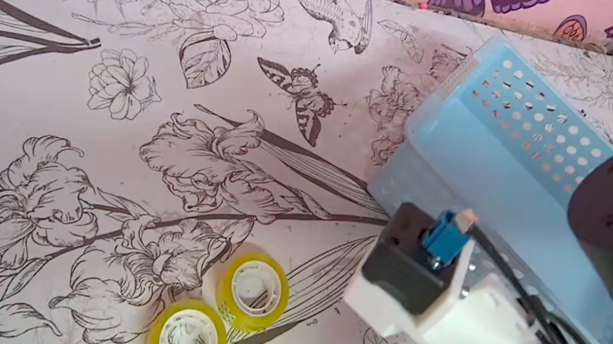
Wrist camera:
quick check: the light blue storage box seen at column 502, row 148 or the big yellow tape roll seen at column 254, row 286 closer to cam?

The big yellow tape roll.

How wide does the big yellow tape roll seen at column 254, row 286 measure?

I'd say 48 millimeters.

